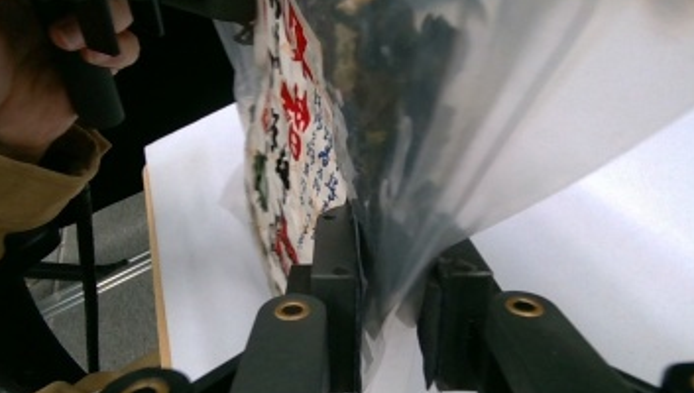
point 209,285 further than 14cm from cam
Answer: yep
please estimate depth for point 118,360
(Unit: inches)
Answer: Depth: 45in.
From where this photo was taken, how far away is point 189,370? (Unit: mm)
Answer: Looks like 259mm.
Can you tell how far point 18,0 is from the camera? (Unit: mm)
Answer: Depth: 202mm.
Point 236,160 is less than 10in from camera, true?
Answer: nope
